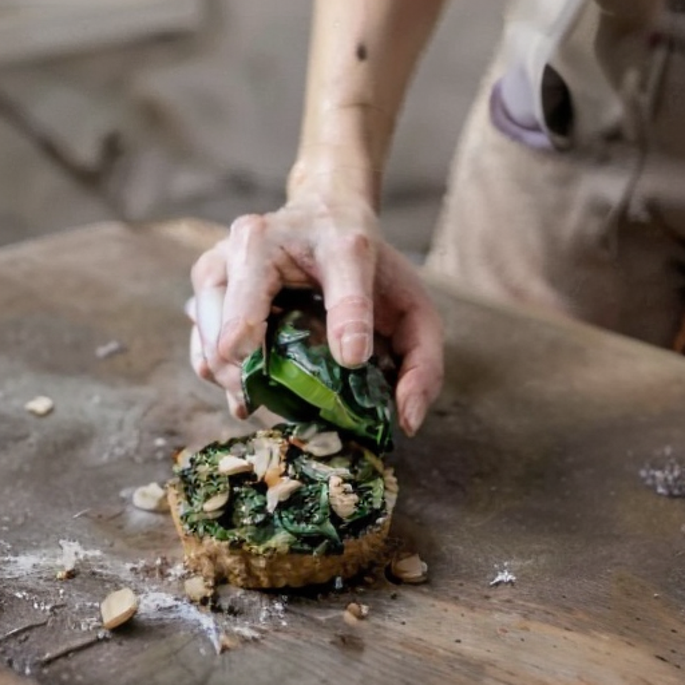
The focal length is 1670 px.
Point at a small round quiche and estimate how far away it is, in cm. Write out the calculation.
Position in the image: (282, 509)
Endpoints: (173, 514), (395, 498)
Size in the image = √((395 − 173)² + (514 − 498)²) = 223 px
Physical size ≈ 10.2 cm
Depth = focal length × physical size ÷ size in the image = 1670 × 10.2 ÷ 223 = 76.4 cm
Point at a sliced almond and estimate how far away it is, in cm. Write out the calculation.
Position in the image: (118, 608)
Endpoints: (103, 626), (133, 592)
Size in the image = √((133 − 103)² + (626 − 592)²) = 45 px
Physical size ≈ 2.0 cm
Depth = focal length × physical size ÷ size in the image = 1670 × 2.0 ÷ 45 = 74.2 cm
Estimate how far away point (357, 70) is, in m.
0.932
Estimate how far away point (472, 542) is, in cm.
80.4
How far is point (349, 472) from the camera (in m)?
0.790
